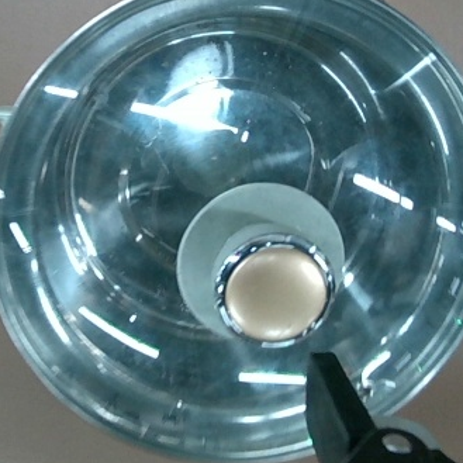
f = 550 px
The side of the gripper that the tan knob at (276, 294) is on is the right.
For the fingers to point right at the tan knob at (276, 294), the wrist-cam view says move up.
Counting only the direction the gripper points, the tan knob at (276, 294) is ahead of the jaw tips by 3 centimeters.
